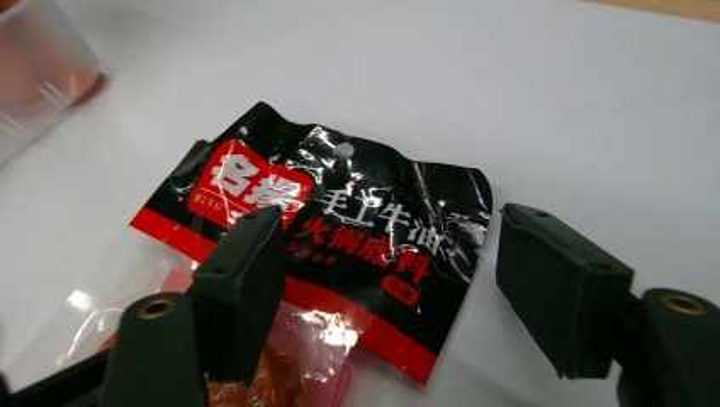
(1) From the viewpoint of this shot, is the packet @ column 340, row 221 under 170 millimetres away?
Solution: yes
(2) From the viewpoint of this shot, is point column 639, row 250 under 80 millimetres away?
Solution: no
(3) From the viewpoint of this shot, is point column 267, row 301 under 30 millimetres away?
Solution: no
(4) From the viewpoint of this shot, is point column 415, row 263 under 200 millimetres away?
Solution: yes
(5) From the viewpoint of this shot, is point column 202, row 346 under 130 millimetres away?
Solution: yes
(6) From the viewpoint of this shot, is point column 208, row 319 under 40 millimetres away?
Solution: no
